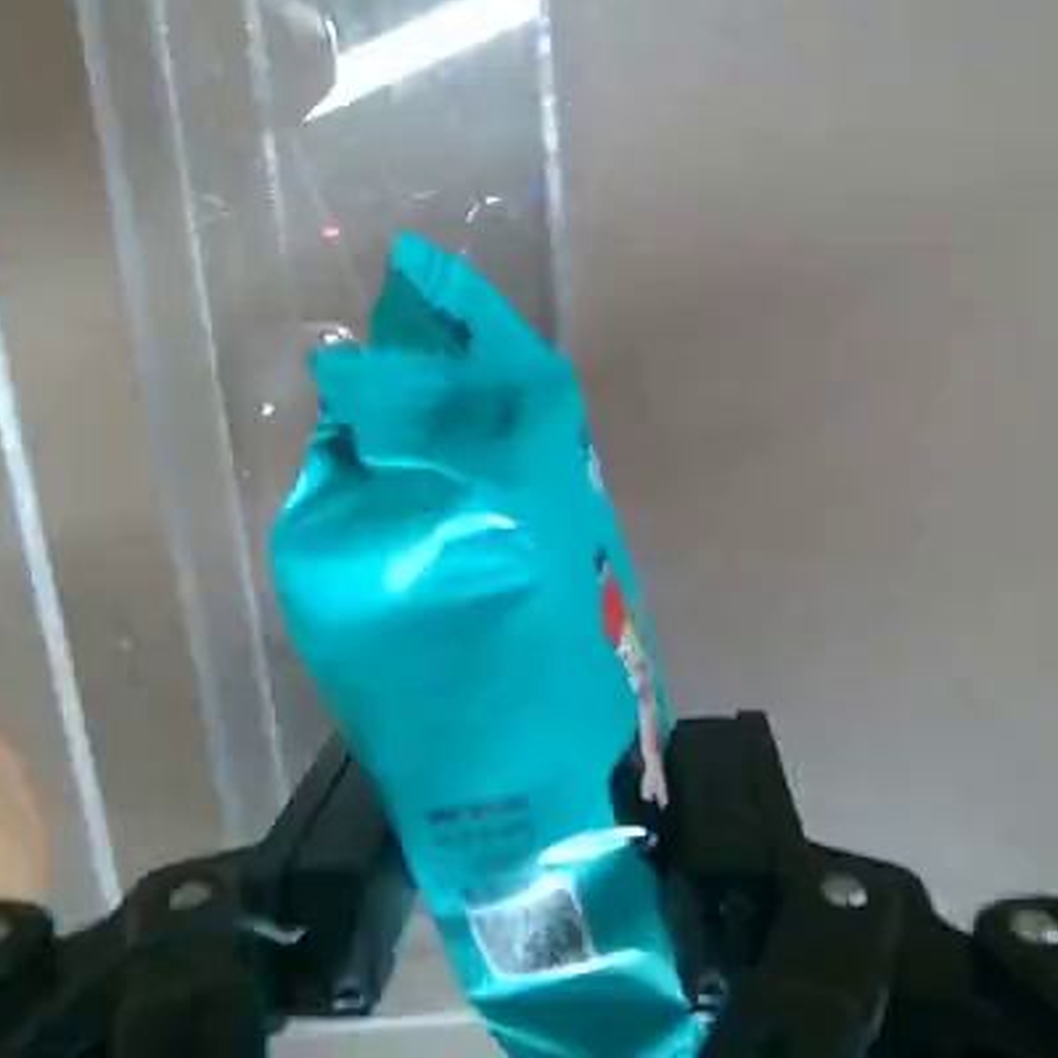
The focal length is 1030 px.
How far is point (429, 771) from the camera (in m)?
0.104
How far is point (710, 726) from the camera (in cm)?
13.1
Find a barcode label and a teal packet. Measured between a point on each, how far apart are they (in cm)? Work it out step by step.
Barcode label: pixel (535, 932), depth ≈ 11.0 cm
Teal packet: pixel (450, 567), depth ≈ 9.6 cm
Gap across the image ≈ 4.2 cm
Depth gap = 11.0 - 9.6 = 1.4 cm
Total distance = √(gap across the image² + depth gap²) = √(4.2² + 1.4²) = 4.4 cm
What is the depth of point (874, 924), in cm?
9.3
